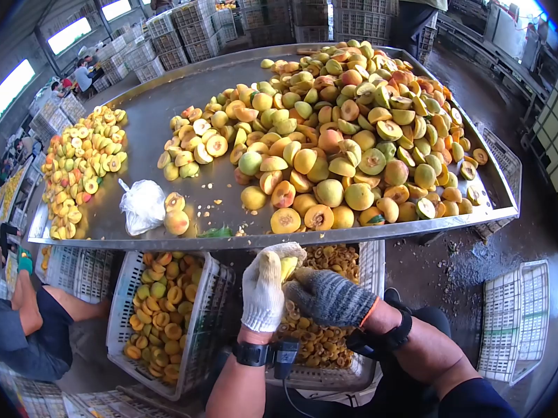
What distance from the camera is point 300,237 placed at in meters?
0.407

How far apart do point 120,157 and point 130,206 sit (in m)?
0.387

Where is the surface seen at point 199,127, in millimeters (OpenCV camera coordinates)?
(-248, -254, 599)

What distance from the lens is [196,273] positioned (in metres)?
0.662

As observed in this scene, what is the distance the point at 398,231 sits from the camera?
15.15 inches

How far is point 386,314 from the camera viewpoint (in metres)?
0.225

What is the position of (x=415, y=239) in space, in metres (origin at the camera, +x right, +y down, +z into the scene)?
(0.622, 0.137, 0.828)

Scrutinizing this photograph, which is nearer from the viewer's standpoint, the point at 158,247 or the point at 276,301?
the point at 276,301

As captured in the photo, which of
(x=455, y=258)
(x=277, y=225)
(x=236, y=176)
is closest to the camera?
(x=277, y=225)

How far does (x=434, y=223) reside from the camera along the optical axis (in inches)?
15.04

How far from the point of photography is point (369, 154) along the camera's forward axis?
45.8 cm

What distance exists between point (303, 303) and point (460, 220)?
427mm

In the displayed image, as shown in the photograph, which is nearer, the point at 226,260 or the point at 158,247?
the point at 158,247

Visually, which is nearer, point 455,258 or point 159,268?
point 159,268

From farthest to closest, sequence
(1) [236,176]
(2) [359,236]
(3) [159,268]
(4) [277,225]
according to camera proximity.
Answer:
(3) [159,268] → (1) [236,176] → (4) [277,225] → (2) [359,236]

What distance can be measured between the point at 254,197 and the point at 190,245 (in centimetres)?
18.2

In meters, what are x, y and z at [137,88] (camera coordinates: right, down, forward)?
(-0.970, -0.831, 1.064)

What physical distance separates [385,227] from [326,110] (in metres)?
0.345

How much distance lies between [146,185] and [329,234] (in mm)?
472

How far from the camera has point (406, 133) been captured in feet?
1.501

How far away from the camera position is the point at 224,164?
59.4cm

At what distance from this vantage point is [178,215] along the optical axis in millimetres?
464

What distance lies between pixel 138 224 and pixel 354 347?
0.551m
